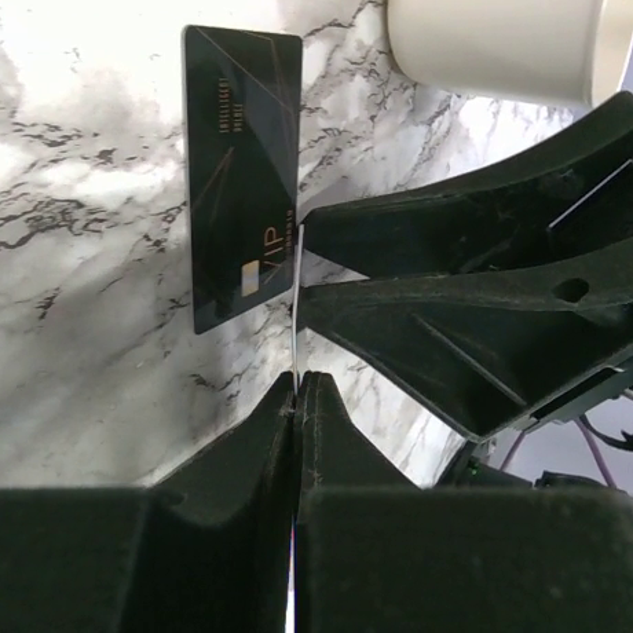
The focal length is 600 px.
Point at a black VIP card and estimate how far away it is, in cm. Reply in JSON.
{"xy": [241, 62], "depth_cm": 16.7}
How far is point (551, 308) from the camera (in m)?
0.166
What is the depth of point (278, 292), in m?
0.214
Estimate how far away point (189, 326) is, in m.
0.176
